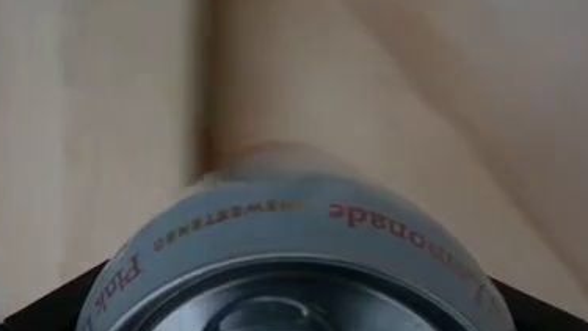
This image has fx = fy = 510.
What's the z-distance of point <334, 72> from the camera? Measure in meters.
0.264 meters
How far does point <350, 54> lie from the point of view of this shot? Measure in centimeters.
25.9 centimeters
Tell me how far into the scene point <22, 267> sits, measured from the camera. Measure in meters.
0.332 meters
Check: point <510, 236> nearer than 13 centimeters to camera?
no
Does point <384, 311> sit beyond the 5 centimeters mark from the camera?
yes
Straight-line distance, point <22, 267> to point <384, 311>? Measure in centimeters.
33.2 centimeters
